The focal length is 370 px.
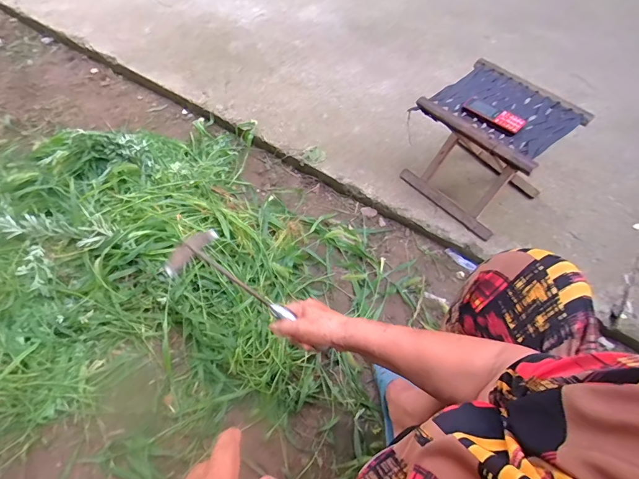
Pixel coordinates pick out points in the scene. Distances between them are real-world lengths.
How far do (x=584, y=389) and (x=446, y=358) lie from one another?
20.0cm

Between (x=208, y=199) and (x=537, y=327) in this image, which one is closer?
(x=537, y=327)

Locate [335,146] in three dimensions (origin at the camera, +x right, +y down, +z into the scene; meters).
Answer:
(0.048, -0.284, 1.125)

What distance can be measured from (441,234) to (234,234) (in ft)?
1.70

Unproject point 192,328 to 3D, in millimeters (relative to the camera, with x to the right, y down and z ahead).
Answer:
(-266, 186, 770)

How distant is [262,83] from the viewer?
4.306 ft

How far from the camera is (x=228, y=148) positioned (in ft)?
3.74

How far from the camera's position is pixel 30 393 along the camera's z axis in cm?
67.6

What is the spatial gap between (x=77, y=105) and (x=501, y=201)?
1409 mm

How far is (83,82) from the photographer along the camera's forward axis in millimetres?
1361

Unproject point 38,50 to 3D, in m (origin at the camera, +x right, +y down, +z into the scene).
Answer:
(-1.114, -0.750, 1.457)

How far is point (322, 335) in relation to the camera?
50.0 cm

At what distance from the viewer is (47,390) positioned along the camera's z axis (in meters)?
0.70

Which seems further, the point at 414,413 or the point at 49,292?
the point at 49,292

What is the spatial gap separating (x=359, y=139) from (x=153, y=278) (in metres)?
0.71

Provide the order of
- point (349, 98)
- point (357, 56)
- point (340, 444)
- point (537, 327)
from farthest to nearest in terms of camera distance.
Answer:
point (357, 56) > point (349, 98) > point (340, 444) > point (537, 327)

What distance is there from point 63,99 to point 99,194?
2.032ft

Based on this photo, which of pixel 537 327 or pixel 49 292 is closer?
pixel 537 327

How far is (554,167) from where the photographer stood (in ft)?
3.54

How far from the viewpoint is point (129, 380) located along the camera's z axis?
73.3cm

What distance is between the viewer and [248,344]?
0.77 meters

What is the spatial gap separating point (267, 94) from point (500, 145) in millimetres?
826

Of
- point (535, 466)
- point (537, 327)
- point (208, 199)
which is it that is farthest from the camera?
point (208, 199)
